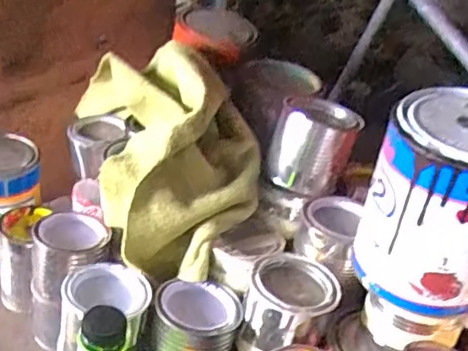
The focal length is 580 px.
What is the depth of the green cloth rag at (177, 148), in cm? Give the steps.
Opposite edges: (167, 42), (167, 280)
Real span ≈ 24.8 cm
Span in the image = 280 - 42 = 238 px
Distance from the camera = focal length * real span / span in the image = 580 * 24.8 / 238 = 60.4 cm
